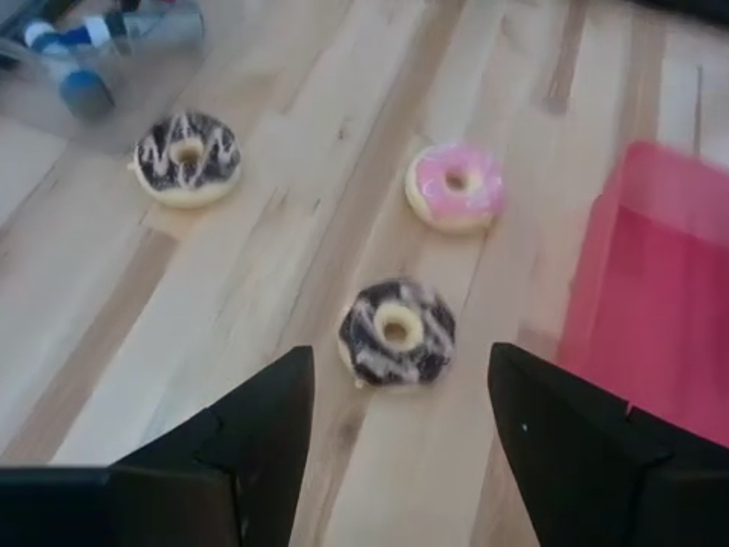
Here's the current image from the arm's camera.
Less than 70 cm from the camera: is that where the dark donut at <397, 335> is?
Yes.
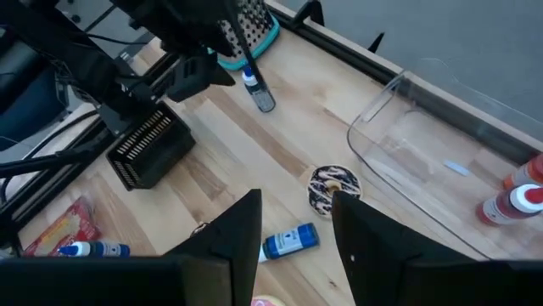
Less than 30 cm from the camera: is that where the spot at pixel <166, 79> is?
No.
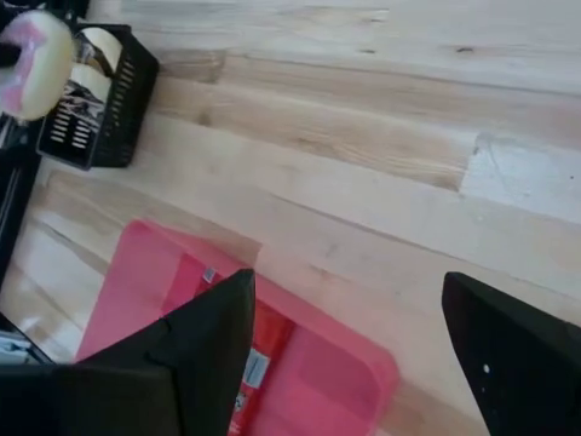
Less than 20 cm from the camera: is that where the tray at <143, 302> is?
No.
